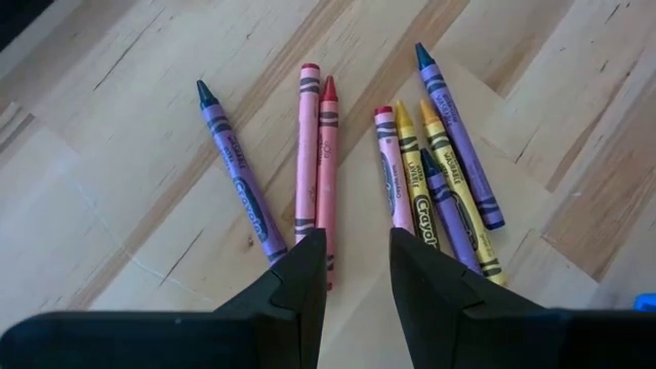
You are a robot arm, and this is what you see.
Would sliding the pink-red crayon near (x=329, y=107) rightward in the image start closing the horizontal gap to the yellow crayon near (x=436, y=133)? Yes
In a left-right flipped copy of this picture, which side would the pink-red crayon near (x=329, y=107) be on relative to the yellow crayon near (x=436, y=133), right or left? Right
